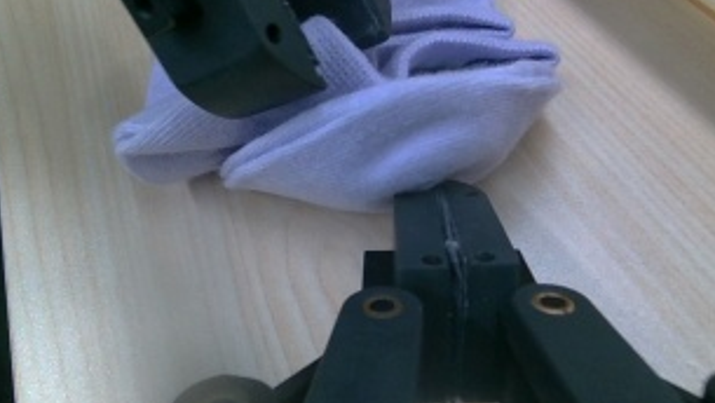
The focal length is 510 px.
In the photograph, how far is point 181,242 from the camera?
5.03 inches

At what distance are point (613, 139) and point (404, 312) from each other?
8.4 centimetres

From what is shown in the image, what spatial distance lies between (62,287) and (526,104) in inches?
4.52

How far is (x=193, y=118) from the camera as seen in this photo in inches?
4.12

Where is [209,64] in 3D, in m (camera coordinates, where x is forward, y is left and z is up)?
(0.077, 0.022, 0.021)

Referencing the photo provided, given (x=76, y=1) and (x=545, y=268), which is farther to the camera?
(x=76, y=1)

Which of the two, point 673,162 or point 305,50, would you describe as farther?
point 673,162

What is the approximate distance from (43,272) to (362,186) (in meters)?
0.089

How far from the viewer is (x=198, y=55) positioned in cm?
7.8

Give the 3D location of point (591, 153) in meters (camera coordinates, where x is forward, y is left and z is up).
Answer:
(0.118, -0.056, 0.012)

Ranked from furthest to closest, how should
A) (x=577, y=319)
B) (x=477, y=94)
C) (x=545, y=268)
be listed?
(x=545, y=268), (x=477, y=94), (x=577, y=319)

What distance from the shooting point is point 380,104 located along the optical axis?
8.3 cm

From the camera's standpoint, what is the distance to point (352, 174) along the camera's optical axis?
0.302 feet

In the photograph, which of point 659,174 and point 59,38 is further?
point 59,38

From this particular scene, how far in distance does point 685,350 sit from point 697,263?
1.9 centimetres

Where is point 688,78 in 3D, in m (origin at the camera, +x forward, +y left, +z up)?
(0.124, -0.084, 0.031)

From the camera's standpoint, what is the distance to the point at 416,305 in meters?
0.065

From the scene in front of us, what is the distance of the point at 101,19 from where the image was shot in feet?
0.588

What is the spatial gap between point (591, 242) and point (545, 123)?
1.33 inches

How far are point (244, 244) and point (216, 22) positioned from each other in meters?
0.063

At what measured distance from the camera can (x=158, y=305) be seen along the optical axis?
120 mm

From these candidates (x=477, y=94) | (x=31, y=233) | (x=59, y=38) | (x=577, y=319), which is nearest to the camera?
(x=577, y=319)

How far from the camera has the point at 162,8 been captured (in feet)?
0.241
